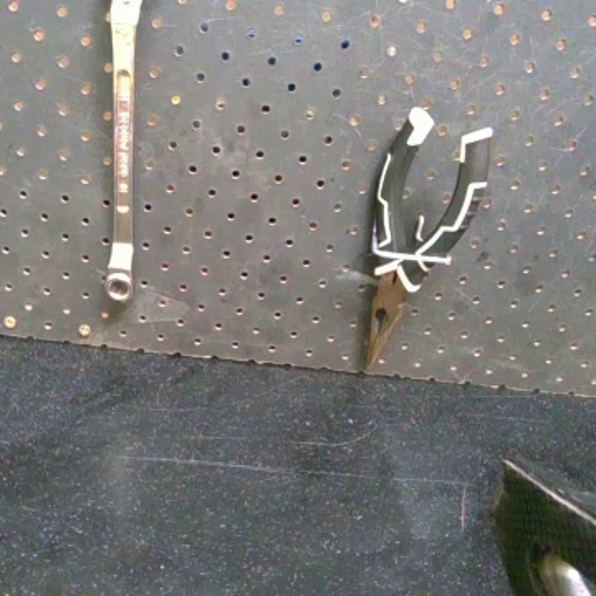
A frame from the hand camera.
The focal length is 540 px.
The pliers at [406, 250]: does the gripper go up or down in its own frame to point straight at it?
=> Down
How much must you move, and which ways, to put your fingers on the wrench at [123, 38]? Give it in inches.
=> Left: 2.7 inches, then up: 2.8 inches, then forward: 9.5 inches
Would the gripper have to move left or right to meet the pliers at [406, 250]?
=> Right
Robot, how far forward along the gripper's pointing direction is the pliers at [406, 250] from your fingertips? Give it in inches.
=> ~9.5 inches
